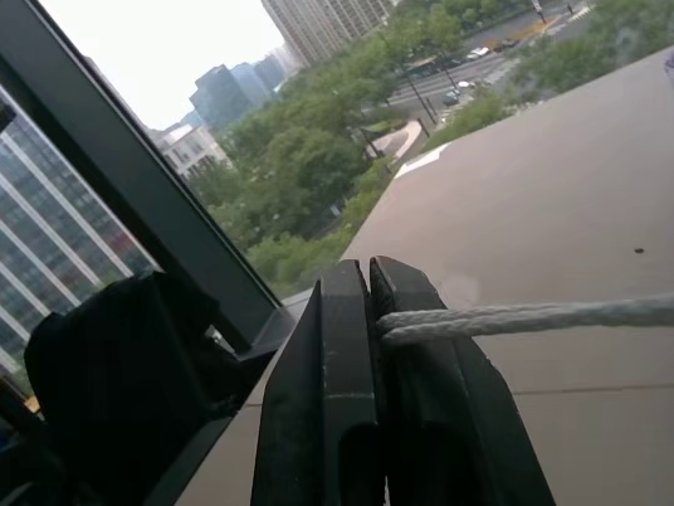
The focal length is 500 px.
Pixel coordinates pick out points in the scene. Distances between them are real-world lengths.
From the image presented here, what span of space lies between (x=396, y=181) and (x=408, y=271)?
684 mm

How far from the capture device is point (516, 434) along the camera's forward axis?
6.2 centimetres

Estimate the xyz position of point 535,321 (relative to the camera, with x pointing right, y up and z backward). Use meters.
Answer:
(0.026, -0.009, -0.066)

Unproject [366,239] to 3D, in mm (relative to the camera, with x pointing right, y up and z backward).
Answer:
(37, 17, -630)

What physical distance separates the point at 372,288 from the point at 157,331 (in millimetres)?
824

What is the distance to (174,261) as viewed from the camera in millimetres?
1110

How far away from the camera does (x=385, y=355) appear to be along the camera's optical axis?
0.071 metres

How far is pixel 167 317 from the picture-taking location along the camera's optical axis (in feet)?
2.769

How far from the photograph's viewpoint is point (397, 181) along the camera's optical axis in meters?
0.755

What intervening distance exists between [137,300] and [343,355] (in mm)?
853

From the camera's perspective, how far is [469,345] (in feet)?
0.226

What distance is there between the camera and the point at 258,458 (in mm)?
60

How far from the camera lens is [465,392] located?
0.208 feet

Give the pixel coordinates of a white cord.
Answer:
(547, 312)
